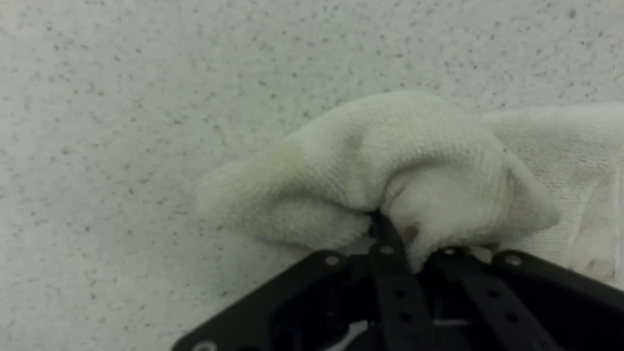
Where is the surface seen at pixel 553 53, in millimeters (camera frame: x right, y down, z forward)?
(96, -49, 157)

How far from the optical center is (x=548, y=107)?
15.8 centimetres

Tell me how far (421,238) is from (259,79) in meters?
0.08

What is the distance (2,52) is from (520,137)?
0.618ft

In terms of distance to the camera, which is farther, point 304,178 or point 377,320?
point 304,178

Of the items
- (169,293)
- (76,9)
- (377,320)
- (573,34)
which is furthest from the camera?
(169,293)

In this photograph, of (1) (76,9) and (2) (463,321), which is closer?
(2) (463,321)

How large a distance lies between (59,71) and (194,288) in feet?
0.33

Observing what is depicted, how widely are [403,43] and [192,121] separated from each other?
85 mm

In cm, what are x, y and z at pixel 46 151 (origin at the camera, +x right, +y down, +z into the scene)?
(-9.9, -0.9, 14.8)

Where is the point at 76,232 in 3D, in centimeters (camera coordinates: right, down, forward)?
(-9.6, 2.3, 16.2)

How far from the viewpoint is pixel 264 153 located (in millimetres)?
153

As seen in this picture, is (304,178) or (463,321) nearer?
(463,321)

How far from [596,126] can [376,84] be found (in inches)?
3.46

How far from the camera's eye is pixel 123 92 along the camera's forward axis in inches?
5.67

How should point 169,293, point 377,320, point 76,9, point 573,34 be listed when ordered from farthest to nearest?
point 169,293
point 573,34
point 76,9
point 377,320

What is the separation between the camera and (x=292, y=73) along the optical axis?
148mm

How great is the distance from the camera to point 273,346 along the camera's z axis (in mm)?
91

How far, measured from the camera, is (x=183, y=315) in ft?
0.60

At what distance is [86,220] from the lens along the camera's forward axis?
0.526 ft

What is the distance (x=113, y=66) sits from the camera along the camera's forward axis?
0.460 ft

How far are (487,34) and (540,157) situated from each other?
0.05 meters

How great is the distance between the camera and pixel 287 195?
0.15 meters
